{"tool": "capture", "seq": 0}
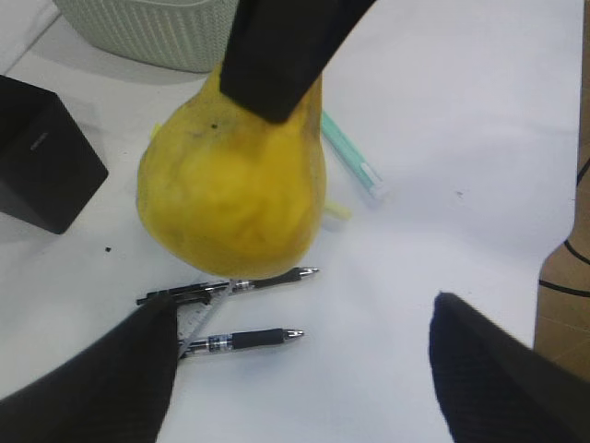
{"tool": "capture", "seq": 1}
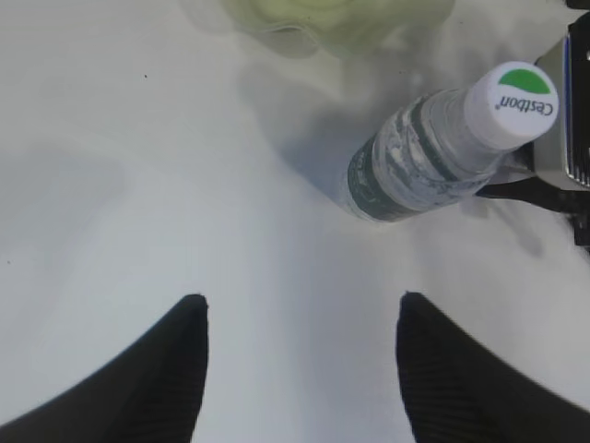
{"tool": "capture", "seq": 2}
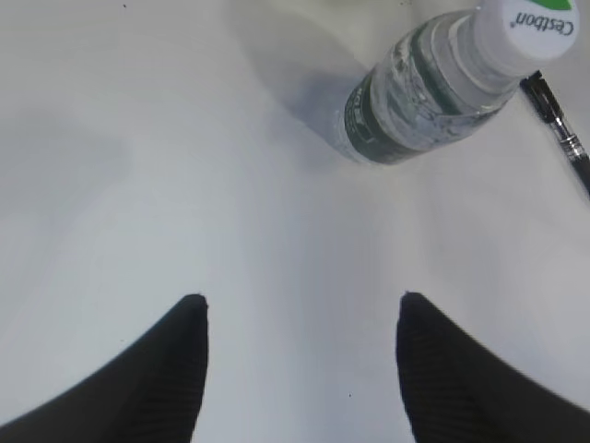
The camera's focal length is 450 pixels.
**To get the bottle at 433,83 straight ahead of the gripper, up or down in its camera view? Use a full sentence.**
In image space, the end effector points at the bottle at 433,83 after moving up.

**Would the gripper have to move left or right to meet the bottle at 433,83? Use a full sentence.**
The lateral correction needed for the bottle at 433,83 is to the right.

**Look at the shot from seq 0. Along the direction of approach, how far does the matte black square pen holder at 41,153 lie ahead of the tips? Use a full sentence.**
Along where the gripper points, the separation between its tips and the matte black square pen holder at 41,153 is 23.4 cm.

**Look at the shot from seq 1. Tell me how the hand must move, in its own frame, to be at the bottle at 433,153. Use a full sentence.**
To bring the fingertips to the bottle at 433,153, the gripper must move 6.2 cm right, 2.0 cm up and 10.8 cm forward.

